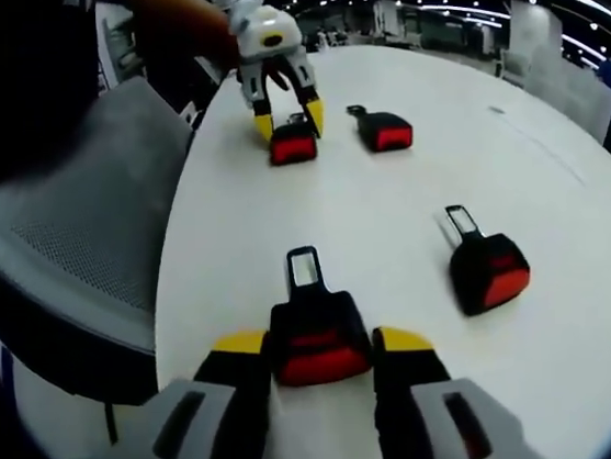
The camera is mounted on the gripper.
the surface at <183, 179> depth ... 27.7 centimeters.
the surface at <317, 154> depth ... 24.8 centimeters.
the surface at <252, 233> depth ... 19.1 centimeters.
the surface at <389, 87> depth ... 42.1 centimeters.
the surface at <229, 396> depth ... 5.5 centimeters.
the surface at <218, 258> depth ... 17.9 centimeters.
